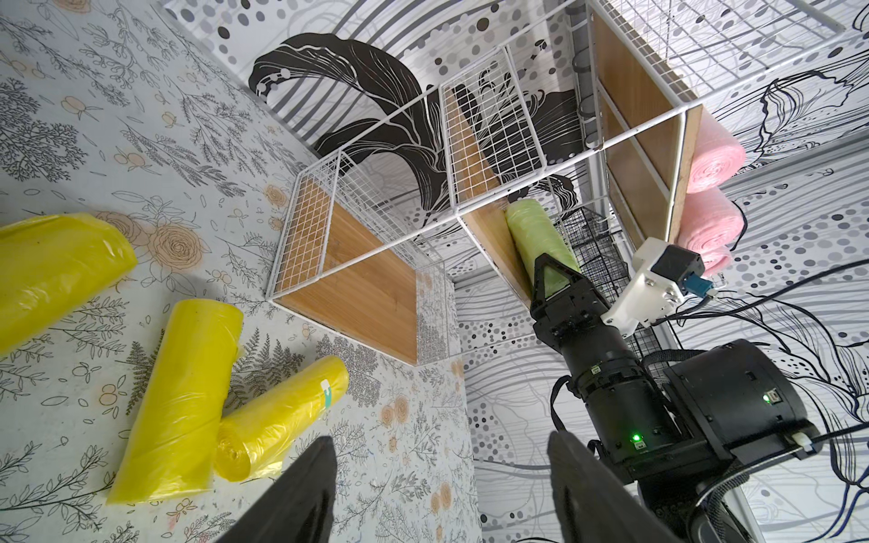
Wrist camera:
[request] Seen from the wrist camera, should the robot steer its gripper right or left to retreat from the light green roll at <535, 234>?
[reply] left
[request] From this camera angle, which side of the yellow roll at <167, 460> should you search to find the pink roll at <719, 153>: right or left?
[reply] right
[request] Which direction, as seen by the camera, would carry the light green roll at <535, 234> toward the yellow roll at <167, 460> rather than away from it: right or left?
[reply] left
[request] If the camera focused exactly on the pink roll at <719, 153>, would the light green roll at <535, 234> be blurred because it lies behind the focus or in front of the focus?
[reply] behind the focus
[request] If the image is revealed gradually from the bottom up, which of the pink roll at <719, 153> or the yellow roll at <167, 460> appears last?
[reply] the pink roll
